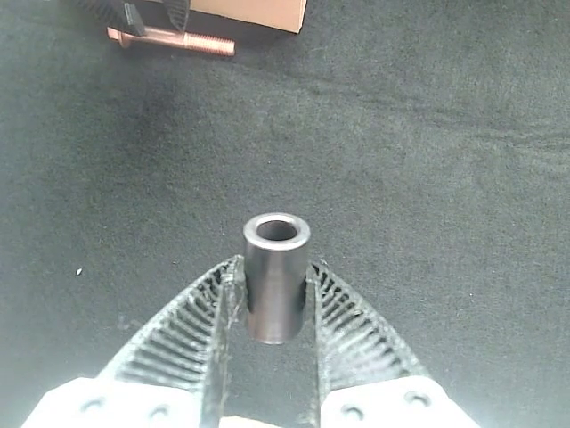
Looking at the upright grey sleeve near (277, 272) and the bolt near (170, 42), what sits nearer the lens is the upright grey sleeve.
Looking at point (170, 400) and point (48, 184), what sits nearer the lens is point (170, 400).
Looking at point (406, 399) and point (524, 131), what sits nearer the lens is point (406, 399).
